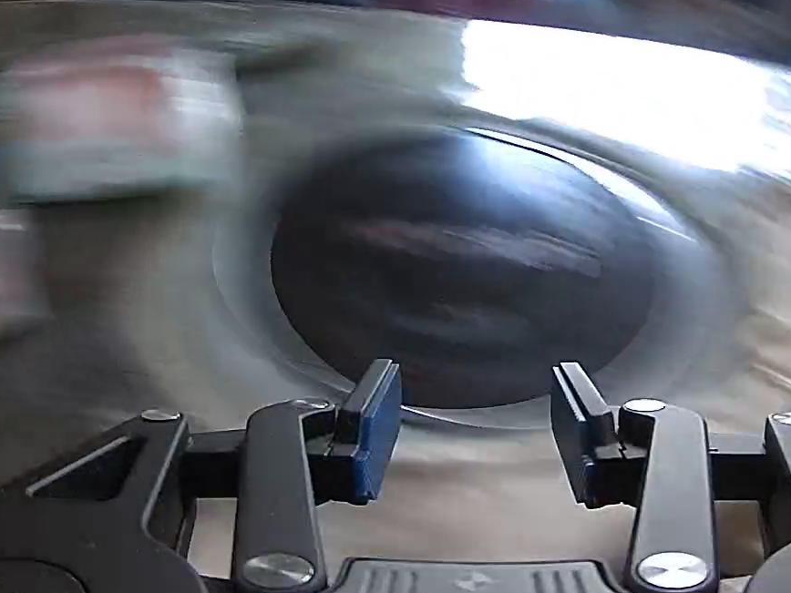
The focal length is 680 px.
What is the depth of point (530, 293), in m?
0.331
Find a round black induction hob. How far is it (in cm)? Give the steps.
Pixel: (479, 260)
Edges: (273, 279), (657, 259)
Apparent span = √((657 − 273)² + (279 − 259)²) = 385 px
True span ≈ 20.2 cm
Distance = focal length × true span / apparent span = 680 × 20.2 / 385 = 35.7 cm
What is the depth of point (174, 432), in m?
0.094
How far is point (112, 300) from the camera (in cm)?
27.9
